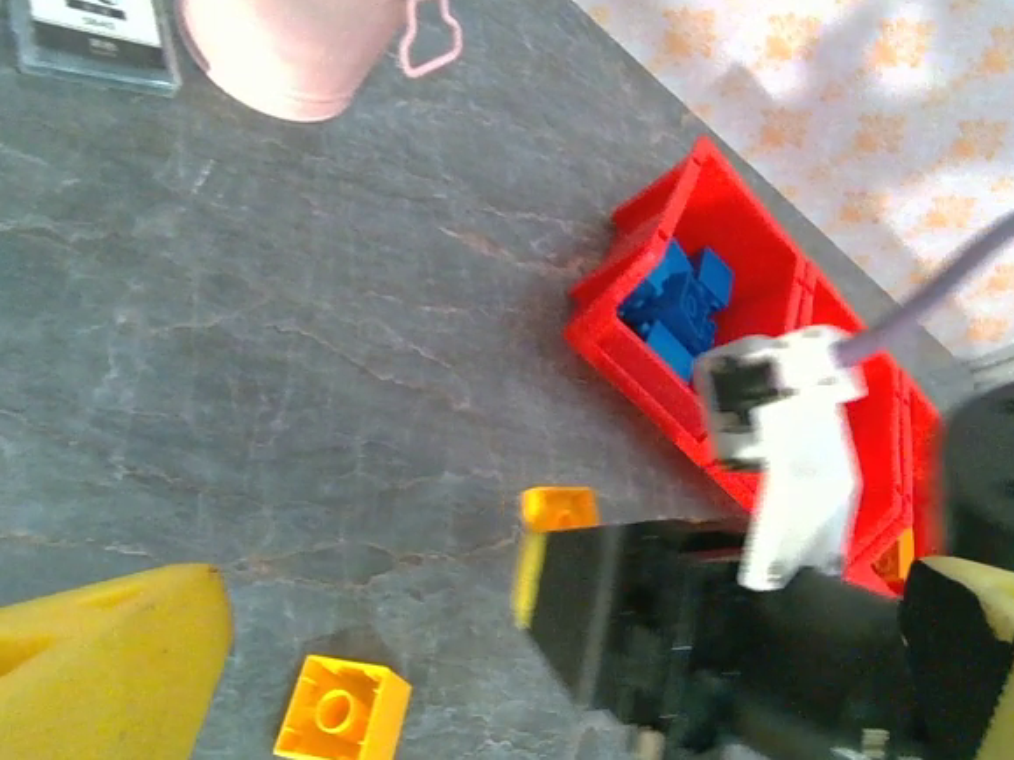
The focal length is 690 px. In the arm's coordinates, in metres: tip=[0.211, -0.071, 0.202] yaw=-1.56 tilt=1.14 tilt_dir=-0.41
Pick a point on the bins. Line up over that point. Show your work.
Bins: pixel (605, 326)
Spot straight below the gripper: (169, 680)
Error right in the picture ≈ 0.161 m
Error up in the picture ≈ 0.176 m
Picture right, in the arm's axes = (cos(yaw), sin(yaw)) = (cos(-1.56), sin(-1.56)) = (0.011, -1.000)
Picture up, in the arm's axes = (-sin(yaw), cos(yaw)) = (1.000, 0.011)
Move = error right × picture right + error up × picture up = 0.161 × (0.011, -1.000) + 0.176 × (1.000, 0.011) = (0.178, -0.159) m
Goal = tip + move = (0.211, -0.071) + (0.178, -0.159) = (0.389, -0.230) m
Distance to move = √(0.178² + (-0.159)²) = 0.239 m
Lined up before moving (within 0.02 m)? 0.239 ≥ 0.02, so no
